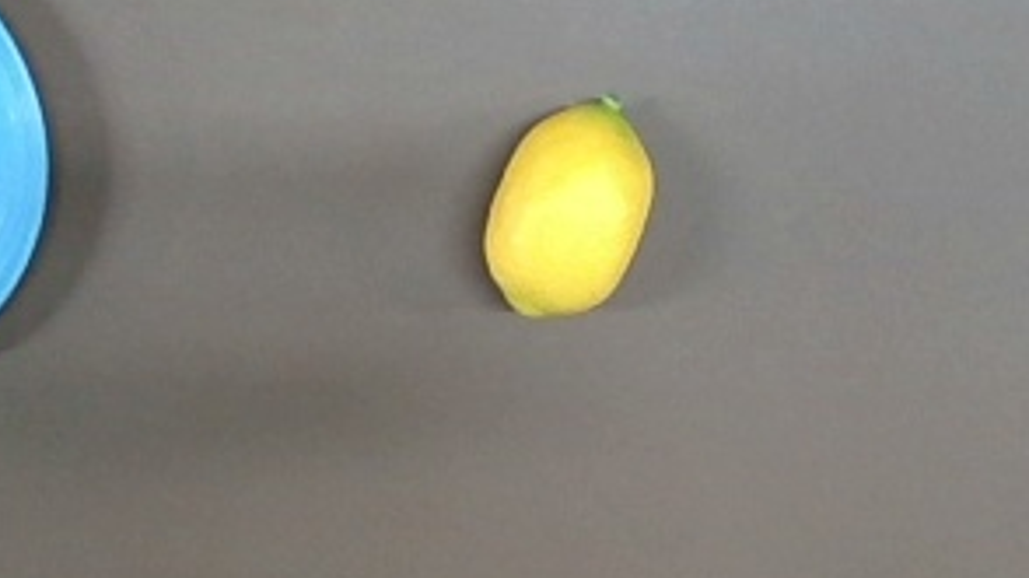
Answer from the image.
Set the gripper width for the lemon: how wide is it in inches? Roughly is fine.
2 inches
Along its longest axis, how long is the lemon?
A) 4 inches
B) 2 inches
A)
